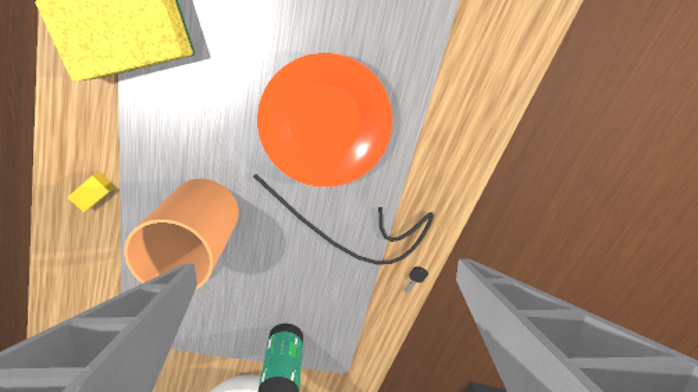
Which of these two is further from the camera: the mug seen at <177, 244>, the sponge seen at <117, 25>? mug
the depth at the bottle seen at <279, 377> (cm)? 40.8
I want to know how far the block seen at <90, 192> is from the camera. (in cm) 37.7
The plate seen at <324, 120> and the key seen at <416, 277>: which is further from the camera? key
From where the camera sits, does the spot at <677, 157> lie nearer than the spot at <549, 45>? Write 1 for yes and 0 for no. 0
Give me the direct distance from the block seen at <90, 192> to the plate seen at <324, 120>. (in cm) 27.8
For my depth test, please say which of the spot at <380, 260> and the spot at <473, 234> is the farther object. spot at <473, 234>
